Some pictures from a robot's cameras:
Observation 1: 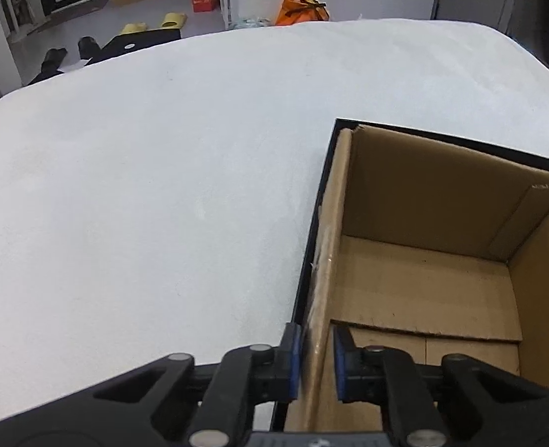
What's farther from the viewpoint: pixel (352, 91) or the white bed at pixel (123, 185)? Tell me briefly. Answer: Pixel (352, 91) is deeper.
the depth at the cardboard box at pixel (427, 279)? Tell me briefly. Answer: About 0.215 m.
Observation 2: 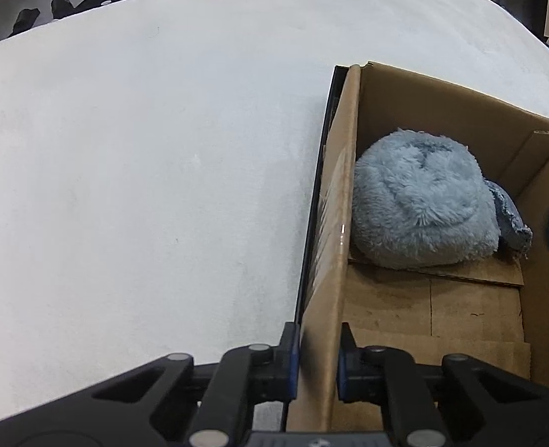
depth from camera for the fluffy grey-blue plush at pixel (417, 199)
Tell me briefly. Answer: Depth: 0.153 m.
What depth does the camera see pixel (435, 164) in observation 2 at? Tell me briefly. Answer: Pixel (435, 164) in observation 2 sits about 0.167 m away.
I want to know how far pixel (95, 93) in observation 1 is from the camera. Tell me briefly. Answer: 0.417 m.
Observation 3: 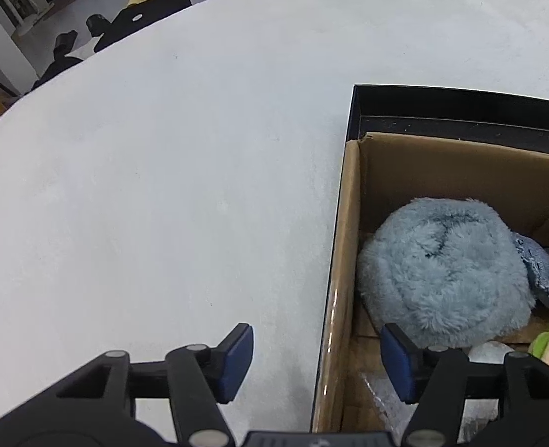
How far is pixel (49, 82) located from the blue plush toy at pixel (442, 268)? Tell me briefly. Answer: I'd say 0.577 m.
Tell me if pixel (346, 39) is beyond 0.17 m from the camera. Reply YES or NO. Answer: YES.
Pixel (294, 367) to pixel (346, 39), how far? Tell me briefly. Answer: Roughly 0.300 m in a straight line.
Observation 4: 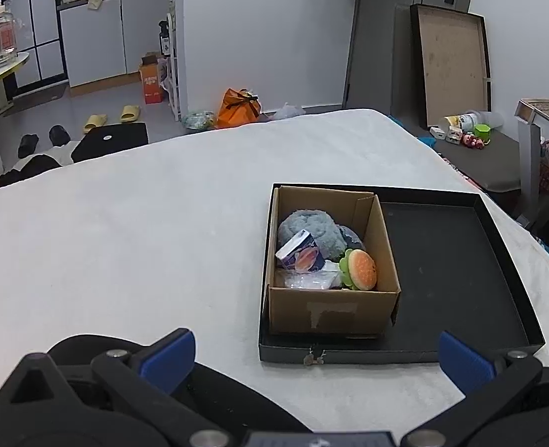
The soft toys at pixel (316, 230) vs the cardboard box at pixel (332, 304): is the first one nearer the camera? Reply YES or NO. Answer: NO.
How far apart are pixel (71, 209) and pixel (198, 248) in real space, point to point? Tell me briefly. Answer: That's roughly 0.286 m.
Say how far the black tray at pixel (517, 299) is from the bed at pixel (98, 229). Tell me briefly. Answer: About 0.666 m apart.
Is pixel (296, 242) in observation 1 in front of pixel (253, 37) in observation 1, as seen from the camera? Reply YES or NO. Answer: YES.
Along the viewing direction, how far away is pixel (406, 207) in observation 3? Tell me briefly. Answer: Maybe 0.162 m.
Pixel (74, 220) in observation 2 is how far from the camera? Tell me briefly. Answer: That's 0.232 m.
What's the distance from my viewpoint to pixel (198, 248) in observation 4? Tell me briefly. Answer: The camera is 0.543 m from pixel (198, 248) in observation 4.
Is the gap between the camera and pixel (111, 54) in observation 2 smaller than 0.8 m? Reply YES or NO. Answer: YES.
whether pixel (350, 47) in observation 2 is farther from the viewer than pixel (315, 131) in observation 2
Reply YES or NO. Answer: YES.
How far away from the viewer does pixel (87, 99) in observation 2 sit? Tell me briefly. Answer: Estimated at 0.303 m.
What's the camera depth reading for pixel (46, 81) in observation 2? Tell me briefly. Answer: Around 0.326 m.
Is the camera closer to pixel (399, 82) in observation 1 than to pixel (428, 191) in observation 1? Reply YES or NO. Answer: NO.
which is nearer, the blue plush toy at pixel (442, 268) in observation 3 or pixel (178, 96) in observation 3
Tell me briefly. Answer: I'd say the blue plush toy at pixel (442, 268) in observation 3.
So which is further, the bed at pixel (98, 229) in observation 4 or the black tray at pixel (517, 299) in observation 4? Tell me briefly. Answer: The bed is farther.
